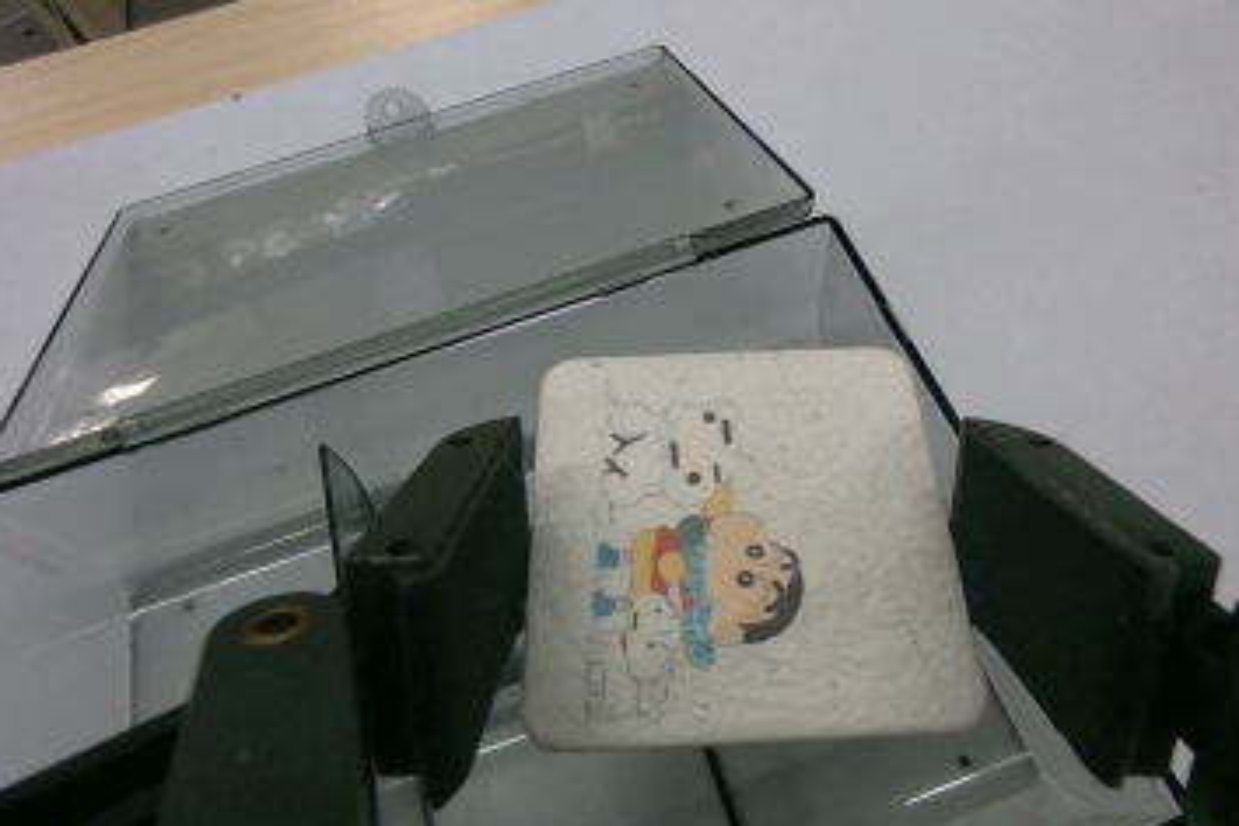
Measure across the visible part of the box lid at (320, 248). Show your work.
True size ~ 18.4 cm
Endpoints: (51, 337), (729, 114)
Apparent size = sqrt((729 - 51)**2 + (337 - 114)**2) = 714 px
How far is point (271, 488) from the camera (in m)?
0.176
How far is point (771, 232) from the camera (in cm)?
16.3
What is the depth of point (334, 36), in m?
0.313
